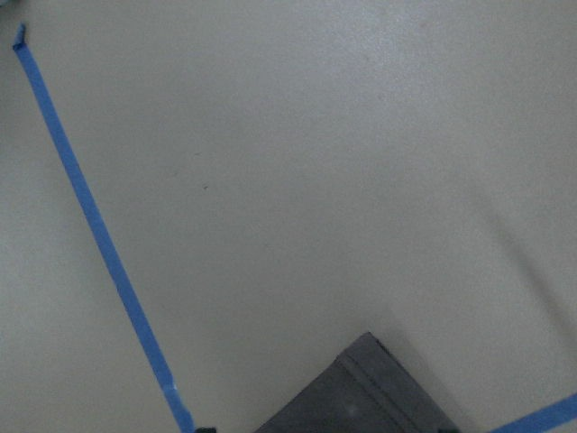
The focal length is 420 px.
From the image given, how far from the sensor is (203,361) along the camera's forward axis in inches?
9.30

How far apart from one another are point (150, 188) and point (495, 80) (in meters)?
0.203

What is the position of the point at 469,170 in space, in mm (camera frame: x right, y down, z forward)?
(93, -23, 215)

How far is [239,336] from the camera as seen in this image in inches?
9.16

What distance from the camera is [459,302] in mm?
206

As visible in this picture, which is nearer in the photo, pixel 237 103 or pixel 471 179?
pixel 471 179

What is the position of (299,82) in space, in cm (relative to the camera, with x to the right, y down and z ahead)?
(0.6, -7.6, 24.0)

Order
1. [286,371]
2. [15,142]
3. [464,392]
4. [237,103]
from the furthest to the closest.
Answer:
[15,142], [237,103], [286,371], [464,392]

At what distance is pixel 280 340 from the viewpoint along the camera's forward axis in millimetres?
227

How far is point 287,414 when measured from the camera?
0.222 meters

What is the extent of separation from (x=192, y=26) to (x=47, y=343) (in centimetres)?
21.8

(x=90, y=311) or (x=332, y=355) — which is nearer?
(x=332, y=355)

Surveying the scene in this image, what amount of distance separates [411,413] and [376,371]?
1.01 inches

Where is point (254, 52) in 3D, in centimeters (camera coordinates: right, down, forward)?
(-2.1, -9.7, 24.8)

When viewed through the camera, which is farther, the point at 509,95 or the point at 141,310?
the point at 141,310

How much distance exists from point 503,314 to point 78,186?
0.839 feet

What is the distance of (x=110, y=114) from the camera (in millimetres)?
266

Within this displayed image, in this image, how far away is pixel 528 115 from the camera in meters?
0.211

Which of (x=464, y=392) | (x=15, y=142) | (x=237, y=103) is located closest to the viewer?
(x=464, y=392)

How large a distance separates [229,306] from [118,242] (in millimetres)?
82

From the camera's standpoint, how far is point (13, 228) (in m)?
0.274

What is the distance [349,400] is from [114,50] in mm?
254

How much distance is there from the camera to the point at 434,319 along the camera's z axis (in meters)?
0.209
